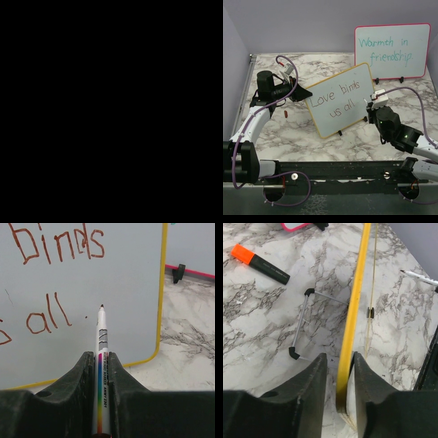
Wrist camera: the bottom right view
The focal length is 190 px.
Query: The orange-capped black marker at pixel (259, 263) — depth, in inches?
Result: 14.5in.
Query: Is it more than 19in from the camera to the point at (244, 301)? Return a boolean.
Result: False
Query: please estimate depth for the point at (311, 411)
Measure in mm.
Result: 88mm.
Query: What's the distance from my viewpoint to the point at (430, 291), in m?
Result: 0.699m.
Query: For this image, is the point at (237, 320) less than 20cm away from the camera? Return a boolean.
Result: False
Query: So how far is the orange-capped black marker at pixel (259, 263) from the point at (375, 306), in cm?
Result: 29.1cm.
